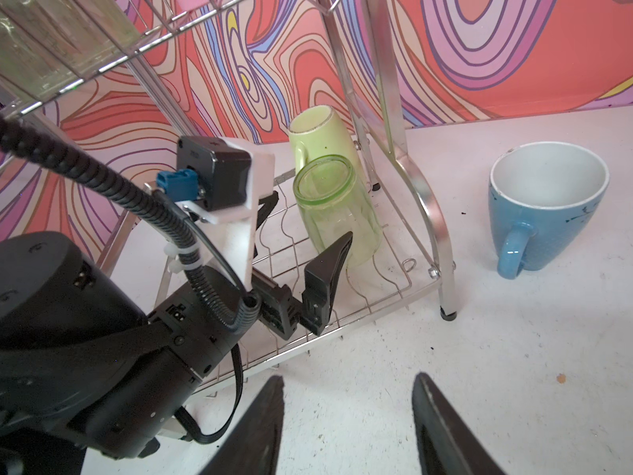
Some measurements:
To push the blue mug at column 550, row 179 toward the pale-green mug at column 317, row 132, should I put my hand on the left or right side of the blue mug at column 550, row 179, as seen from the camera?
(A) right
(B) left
A
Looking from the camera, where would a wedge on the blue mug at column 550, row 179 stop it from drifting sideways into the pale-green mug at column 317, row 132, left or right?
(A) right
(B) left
B
